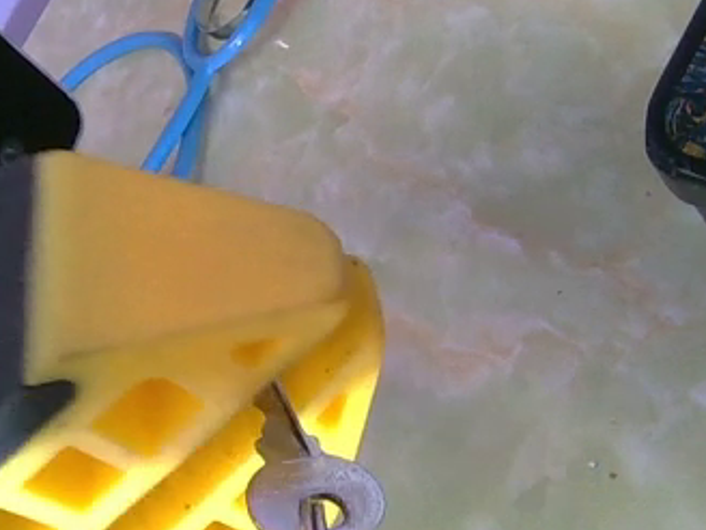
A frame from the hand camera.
1. Depth reading at the spot at <205, 339>? Tell me briefly.
Roughly 91 mm from the viewpoint.
2. What's the range from the camera to the key seen at <308, 492>? Answer in a sentence.
The key seen at <308, 492> sits about 94 mm away.
3. Let me know the depth of the spot at <173, 179>. Tell me briefly.
Somewhere near 105 mm.
4. If I'm looking through this camera, how far away is the spot at <201, 156>? Answer in a sentence.
The spot at <201, 156> sits about 391 mm away.
5. What's the distance to the spot at <140, 375> from the camera position? Tell me briefly.
89 mm from the camera.
6. Depth estimate for the spot at <319, 363>, please. Tell me briefly.
About 106 mm from the camera.
7. What's the range from the camera to the spot at <651, 393>? Tell me briefly.
Somewhere near 239 mm.
